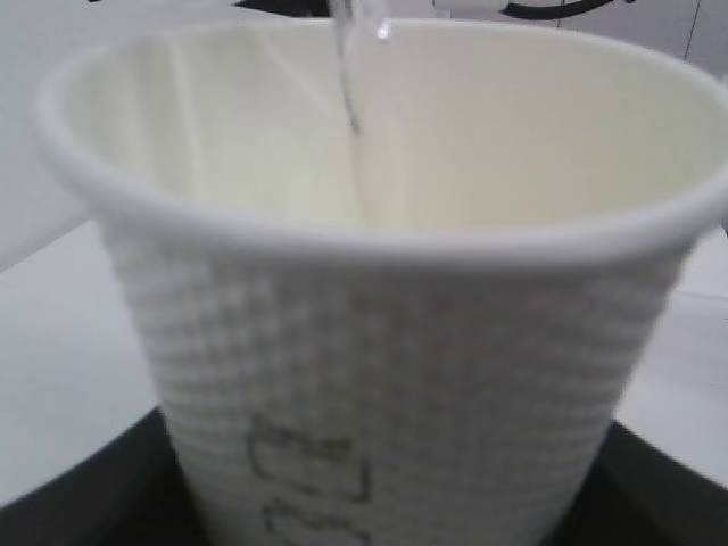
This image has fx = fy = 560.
Relative to the camera, the spot at pixel (79, 432) sits at a depth of 32.3 cm.
Taking depth into account, the spot at pixel (46, 360) and the spot at pixel (57, 441) are 8.1 cm apart.
Looking at the spot at pixel (96, 350) and the spot at pixel (57, 441), what sits nearer the lens is the spot at pixel (57, 441).
The estimated depth of the spot at pixel (705, 418) from the camera is 33.4 cm.
